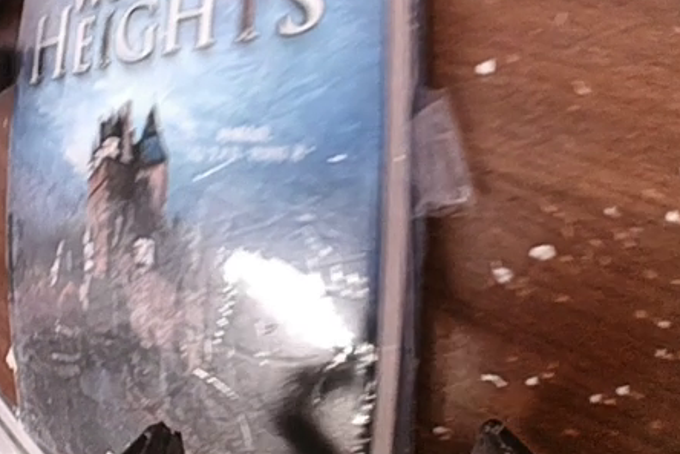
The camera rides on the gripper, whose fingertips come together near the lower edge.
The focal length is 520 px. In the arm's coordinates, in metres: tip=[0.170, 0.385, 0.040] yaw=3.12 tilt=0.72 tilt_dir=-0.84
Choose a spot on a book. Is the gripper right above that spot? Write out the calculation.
Book: pixel (213, 259)
Spot straight below the gripper: (344, 437)
Offset right in the picture ≈ -0.032 m
Offset up in the picture ≈ 0.037 m
Picture right, in the arm's axes = (cos(yaw), sin(yaw)) = (cos(3.12), sin(3.12)) = (-1.000, 0.022)
Picture up, in the arm's axes = (-sin(yaw), cos(yaw)) = (-0.022, -1.000)
Move = offset right × picture right + offset up × picture up = -0.032 × (-1.000, 0.022) + 0.037 × (-0.022, -1.000) = (0.031, -0.038) m
Target = tip + move = (0.170, 0.385) + (0.031, -0.038) = (0.201, 0.347) m
Distance to move = √(0.031² + (-0.038)²) = 0.049 m
Lined up (within 0.02 m)? 0.049 ≥ 0.02, so no
